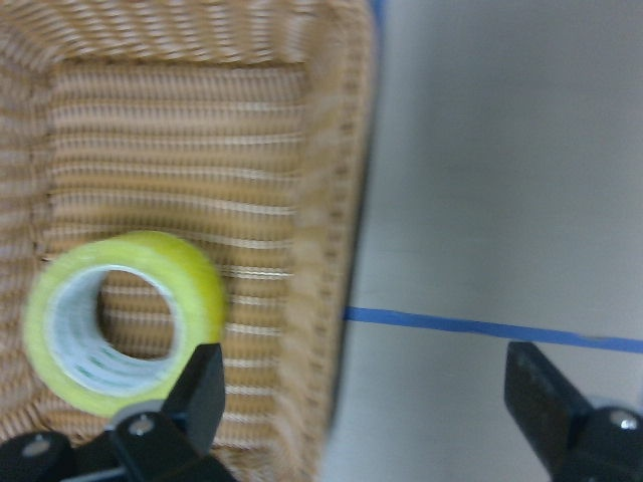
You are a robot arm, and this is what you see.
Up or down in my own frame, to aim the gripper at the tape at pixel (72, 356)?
In the gripper's frame, pointing straight at the tape at pixel (72, 356) requires the gripper to move down.

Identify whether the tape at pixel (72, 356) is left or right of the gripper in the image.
Measured against the claw, the tape at pixel (72, 356) lies left.

